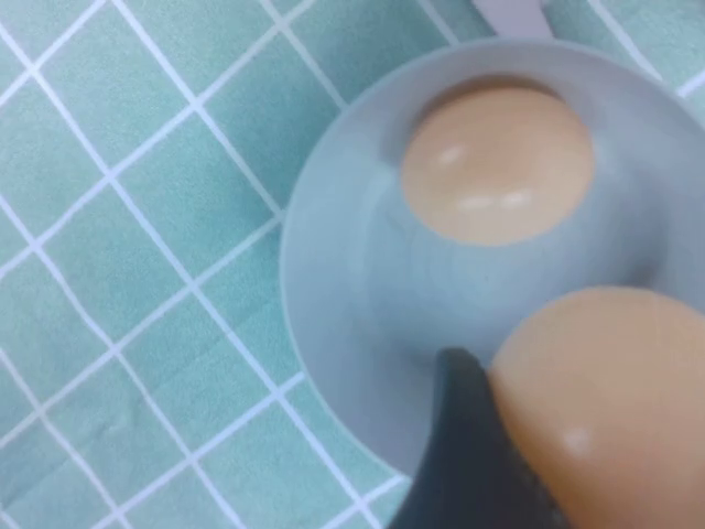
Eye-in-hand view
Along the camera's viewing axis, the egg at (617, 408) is 0.093 metres out.
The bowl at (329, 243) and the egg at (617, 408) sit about 0.124 metres from each other.
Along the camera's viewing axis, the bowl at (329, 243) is 0.206 metres out.
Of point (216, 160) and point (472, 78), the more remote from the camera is point (216, 160).
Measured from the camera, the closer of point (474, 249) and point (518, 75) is point (518, 75).
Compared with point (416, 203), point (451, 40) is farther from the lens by 0.028 metres.
